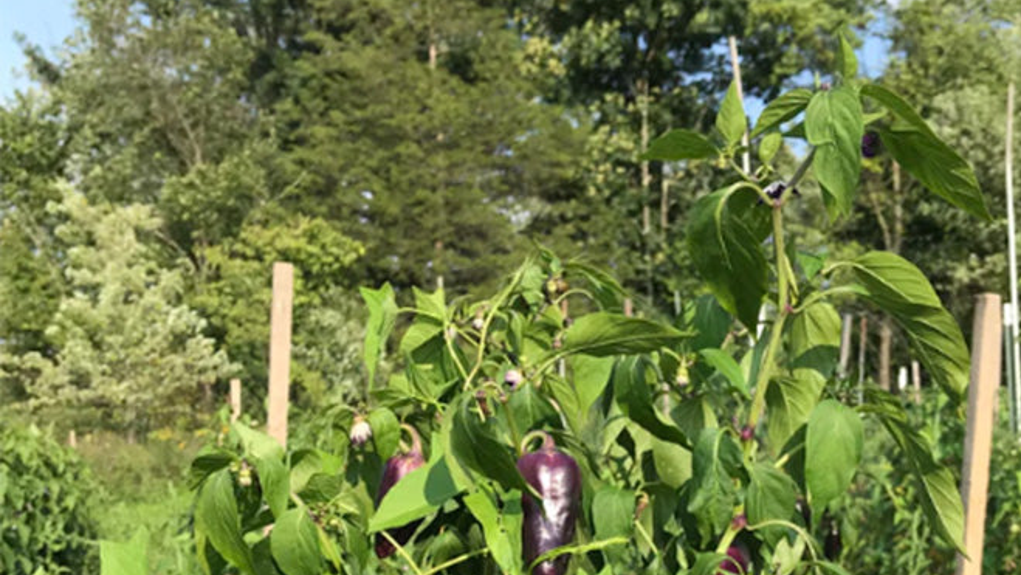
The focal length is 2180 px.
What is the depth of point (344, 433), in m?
1.83
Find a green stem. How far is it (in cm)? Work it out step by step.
Pixel: (778, 316)
Edge pixels: (756, 428), (781, 208)
Size in the image = √((781 − 756)² + (428 − 208)²) = 221 px
Actual size ≈ 16.5 cm
Distance = focal length × actual size ÷ size in the image = 2180 × 16.5 ÷ 221 = 162.8 cm
